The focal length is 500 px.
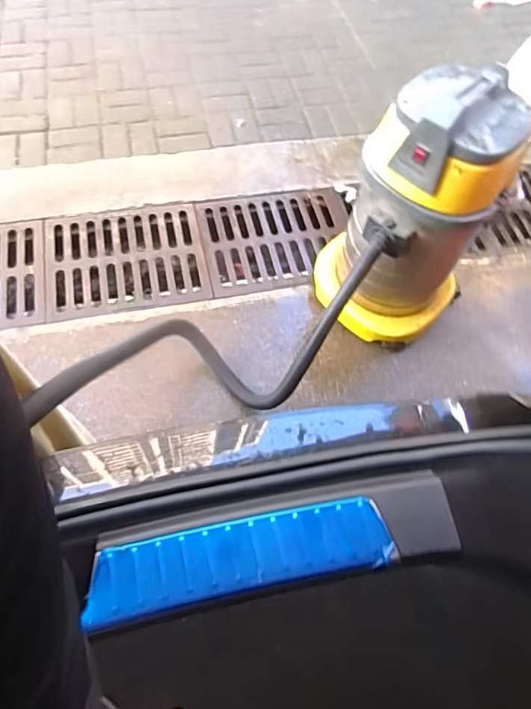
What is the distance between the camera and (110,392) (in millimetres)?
1338

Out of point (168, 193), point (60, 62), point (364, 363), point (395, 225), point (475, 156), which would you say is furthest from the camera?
point (60, 62)

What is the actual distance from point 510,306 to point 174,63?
61.39 inches

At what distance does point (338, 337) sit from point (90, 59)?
1479 millimetres

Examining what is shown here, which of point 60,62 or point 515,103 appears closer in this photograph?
point 515,103

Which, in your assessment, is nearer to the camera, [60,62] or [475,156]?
[475,156]

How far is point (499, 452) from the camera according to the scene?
574 mm

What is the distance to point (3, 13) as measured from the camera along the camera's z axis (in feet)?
6.413

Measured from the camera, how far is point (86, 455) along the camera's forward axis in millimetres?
619

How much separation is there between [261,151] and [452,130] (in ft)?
3.102

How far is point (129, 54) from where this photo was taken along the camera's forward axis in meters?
1.910

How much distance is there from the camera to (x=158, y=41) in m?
1.968

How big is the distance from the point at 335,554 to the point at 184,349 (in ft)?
3.003

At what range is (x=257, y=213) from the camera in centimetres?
168.2

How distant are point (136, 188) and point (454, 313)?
3.595 ft

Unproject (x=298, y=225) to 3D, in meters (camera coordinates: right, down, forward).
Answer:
(0.109, -0.439, 1.664)

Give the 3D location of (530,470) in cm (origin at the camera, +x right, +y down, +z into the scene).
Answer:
(27.5, 11.7, 54.4)

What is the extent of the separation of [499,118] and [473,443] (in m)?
0.692

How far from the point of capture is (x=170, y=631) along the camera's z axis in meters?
0.535

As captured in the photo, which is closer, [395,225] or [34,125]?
[395,225]

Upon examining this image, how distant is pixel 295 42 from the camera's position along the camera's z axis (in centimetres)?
202.5

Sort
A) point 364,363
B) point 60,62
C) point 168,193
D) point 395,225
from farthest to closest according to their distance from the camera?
point 60,62 → point 168,193 → point 364,363 → point 395,225

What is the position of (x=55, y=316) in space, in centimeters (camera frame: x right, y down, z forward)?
(-60.7, -11.6, 143.3)
